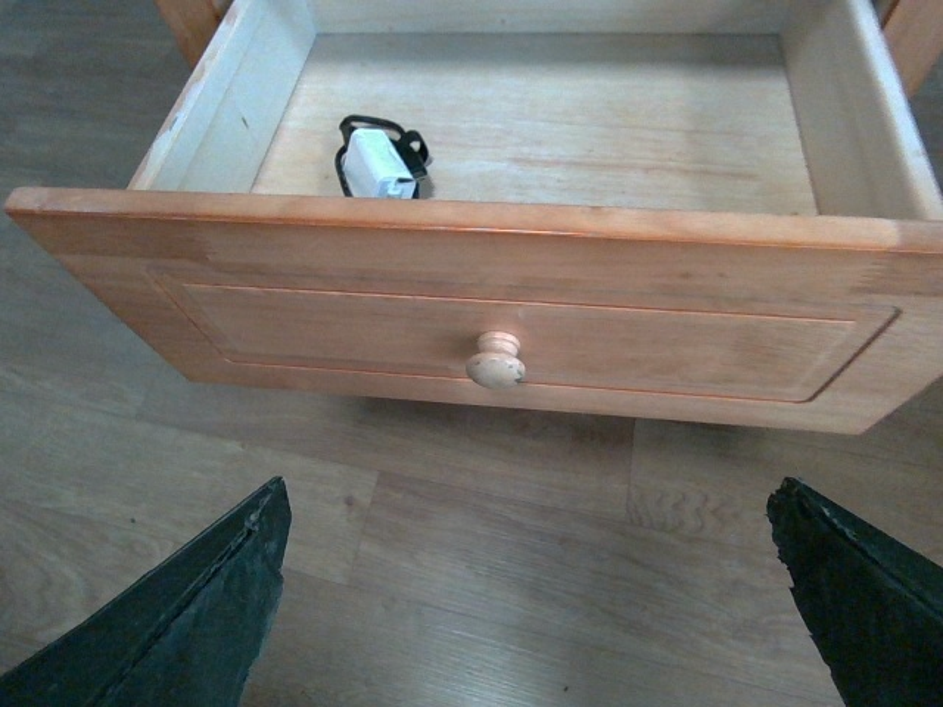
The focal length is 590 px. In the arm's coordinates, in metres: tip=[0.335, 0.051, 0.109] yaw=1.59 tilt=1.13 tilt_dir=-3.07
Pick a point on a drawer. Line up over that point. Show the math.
Drawer: at (486, 317)
Where the gripper would land: (531, 703)
Gap right in the picture: about -0.012 m
Gap up in the picture: about 0.112 m
Picture right, in the arm's axes = (cos(yaw), sin(yaw)) = (cos(1.59), sin(1.59)) = (-0.019, 1.000)
Picture up, in the arm's axes = (-sin(yaw), cos(yaw)) = (-1.000, -0.019)
Move = gap right * picture right + gap up * picture up = -0.012 * (-0.019, 1.000) + 0.112 * (-1.000, -0.019) = (-0.112, -0.014) m
Goal = tip + move = (0.335, 0.051) + (-0.112, -0.014) = (0.223, 0.037) m
Length of the move = sqrt((-0.112)^2 + (-0.014)^2) = 0.113 m
Lined up before moving (within 0.02 m)? 0.113 >= 0.02, so no
